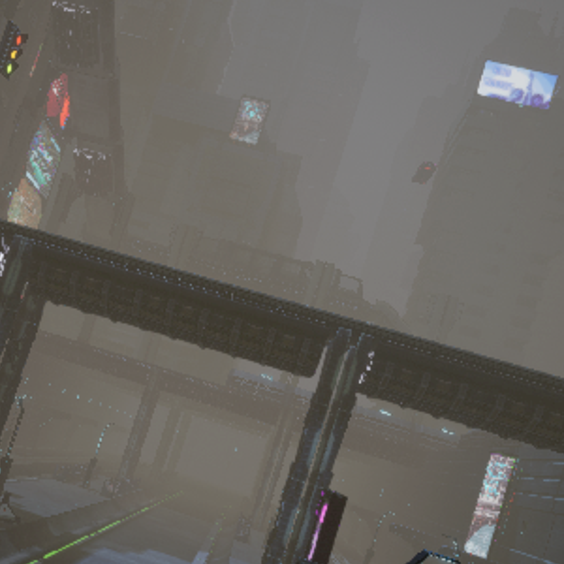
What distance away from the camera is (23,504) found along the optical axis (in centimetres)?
2976

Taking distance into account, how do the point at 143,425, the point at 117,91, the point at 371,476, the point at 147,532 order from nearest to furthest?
the point at 147,532
the point at 143,425
the point at 117,91
the point at 371,476

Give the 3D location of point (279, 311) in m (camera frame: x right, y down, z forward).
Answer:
(-0.21, 1.24, 23.02)

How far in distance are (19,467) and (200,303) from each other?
99.5 ft

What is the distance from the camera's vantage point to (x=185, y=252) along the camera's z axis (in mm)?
71494

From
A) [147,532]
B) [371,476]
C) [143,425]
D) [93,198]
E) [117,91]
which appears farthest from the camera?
[371,476]

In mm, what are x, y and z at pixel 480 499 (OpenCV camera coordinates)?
(13001, 14621, 40357)

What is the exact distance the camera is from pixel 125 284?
2344cm

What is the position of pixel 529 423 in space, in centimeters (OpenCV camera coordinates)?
(868, 528, 2258)

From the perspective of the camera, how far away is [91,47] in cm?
5459

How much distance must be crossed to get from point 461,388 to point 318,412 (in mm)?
5101

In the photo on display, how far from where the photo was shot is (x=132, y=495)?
51109mm

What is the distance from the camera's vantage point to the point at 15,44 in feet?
97.6

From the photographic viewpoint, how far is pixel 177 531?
148 feet

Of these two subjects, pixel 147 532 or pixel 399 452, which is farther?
pixel 399 452

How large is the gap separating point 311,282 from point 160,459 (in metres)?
29.1

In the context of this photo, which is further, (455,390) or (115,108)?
(115,108)

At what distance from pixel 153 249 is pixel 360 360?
54236 millimetres

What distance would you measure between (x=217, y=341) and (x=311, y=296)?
47660 mm

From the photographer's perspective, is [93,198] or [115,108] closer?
[115,108]

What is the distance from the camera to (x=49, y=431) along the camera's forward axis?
67.7 metres

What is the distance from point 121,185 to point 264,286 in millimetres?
20024

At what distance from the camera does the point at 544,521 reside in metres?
32.0
